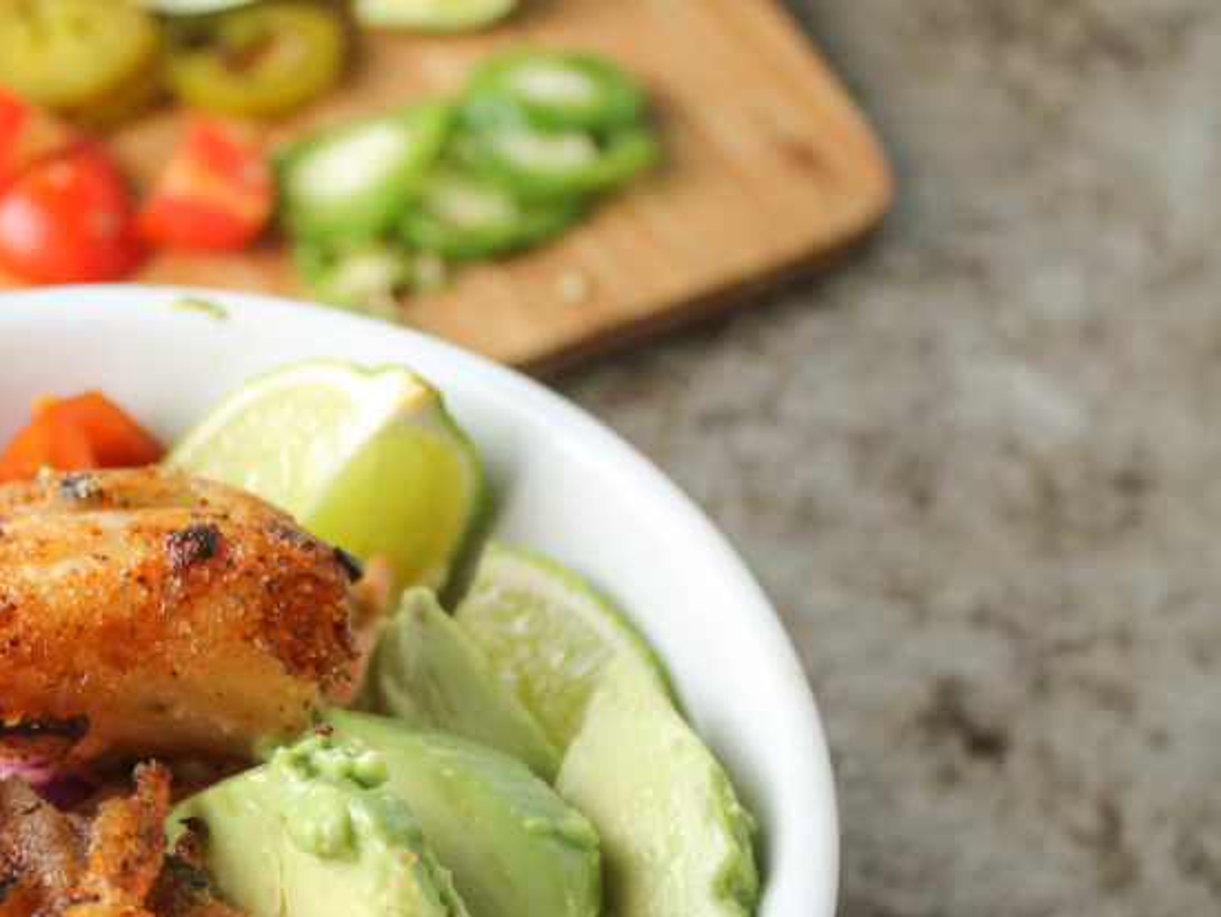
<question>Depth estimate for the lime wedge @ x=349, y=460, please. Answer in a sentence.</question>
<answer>In this image, the depth of the lime wedge @ x=349, y=460 is roughly 336 millimeters.</answer>
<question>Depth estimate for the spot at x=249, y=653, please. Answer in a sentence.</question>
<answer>In this image, the depth of the spot at x=249, y=653 is roughly 304 millimeters.</answer>
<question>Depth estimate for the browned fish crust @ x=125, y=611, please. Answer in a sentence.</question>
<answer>In this image, the depth of the browned fish crust @ x=125, y=611 is roughly 303 millimeters.</answer>
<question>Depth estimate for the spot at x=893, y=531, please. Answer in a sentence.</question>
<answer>In this image, the depth of the spot at x=893, y=531 is roughly 453 millimeters.</answer>
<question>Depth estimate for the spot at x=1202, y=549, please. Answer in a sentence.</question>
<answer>In this image, the depth of the spot at x=1202, y=549 is roughly 454 millimeters.</answer>
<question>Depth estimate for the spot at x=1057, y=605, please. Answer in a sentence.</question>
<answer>In this image, the depth of the spot at x=1057, y=605 is roughly 445 millimeters.</answer>
